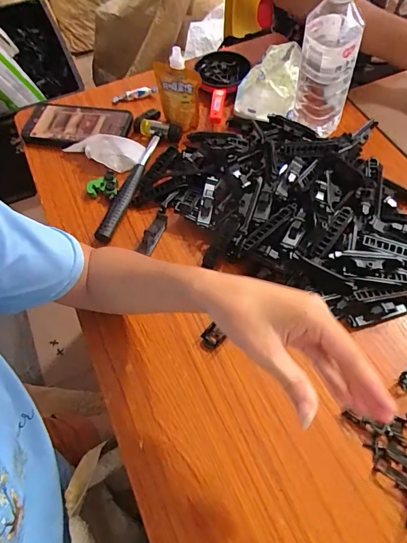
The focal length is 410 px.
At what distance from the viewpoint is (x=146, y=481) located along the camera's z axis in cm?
38.8

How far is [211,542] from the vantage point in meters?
0.358

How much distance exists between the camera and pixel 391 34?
59.8 cm

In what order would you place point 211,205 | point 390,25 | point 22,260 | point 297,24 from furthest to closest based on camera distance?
point 297,24 → point 390,25 → point 211,205 → point 22,260

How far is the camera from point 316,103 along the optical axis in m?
0.583

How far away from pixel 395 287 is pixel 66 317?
0.885 meters

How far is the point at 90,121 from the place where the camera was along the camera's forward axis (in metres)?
0.644

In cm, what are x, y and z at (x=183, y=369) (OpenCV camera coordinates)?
(-2.2, 10.6, 44.3)

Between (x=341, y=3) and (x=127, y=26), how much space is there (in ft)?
3.804

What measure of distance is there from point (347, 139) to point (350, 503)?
449 millimetres

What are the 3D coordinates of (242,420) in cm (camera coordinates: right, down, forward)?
(3.9, 15.0, 41.0)

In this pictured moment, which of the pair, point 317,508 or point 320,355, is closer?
point 320,355

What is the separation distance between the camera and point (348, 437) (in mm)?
397

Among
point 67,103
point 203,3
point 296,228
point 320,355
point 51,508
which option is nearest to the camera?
point 320,355

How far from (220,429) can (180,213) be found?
0.874 feet

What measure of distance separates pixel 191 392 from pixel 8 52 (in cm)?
115.2

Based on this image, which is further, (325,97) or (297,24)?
(297,24)

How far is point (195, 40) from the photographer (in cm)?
153.7

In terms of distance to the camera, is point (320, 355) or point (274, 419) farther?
point (274, 419)

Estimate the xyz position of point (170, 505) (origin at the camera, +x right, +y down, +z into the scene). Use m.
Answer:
(-0.030, 0.215, 0.374)

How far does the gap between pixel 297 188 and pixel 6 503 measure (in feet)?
1.391

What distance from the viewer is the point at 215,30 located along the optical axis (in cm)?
154.2

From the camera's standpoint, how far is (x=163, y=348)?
0.456 metres
